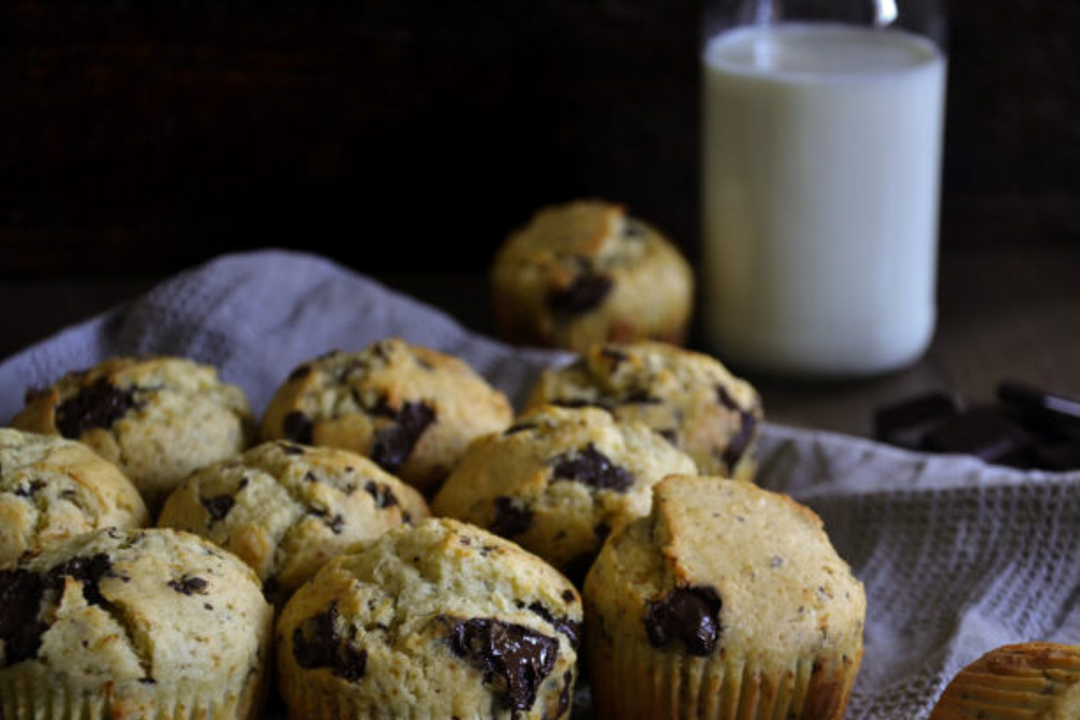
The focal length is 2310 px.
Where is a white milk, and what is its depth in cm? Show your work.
Pixel: (820, 198)
Opposite edges: (816, 374), (823, 25)
Size in the image = sqrt((823 - 816)**2 + (374 - 25)**2) = 349 px
Real size ~ 12.0 cm
Depth = focal length * real size / size in the image = 2310 * 12.0 / 349 = 79.4 cm
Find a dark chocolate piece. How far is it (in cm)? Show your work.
Pixel: (506, 657)
Opposite edges: (455, 625), (543, 680)
Size in the image = sqrt((543 - 455)**2 + (680 - 625)**2) = 104 px
Real size ~ 2.4 cm
Depth = focal length * real size / size in the image = 2310 * 2.4 / 104 = 53.3 cm
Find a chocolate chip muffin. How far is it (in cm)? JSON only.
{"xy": [432, 675], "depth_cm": 52.9}
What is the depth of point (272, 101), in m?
0.869
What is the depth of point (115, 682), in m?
0.520
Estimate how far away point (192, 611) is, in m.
0.532
